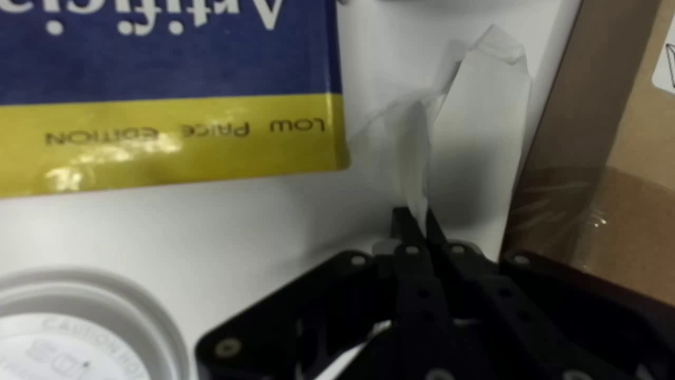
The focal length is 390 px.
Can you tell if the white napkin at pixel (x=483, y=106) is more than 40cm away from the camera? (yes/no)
no

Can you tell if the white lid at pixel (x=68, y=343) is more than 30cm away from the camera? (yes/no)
no

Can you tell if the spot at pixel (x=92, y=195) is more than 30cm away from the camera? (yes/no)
no

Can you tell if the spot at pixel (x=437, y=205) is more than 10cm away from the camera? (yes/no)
yes

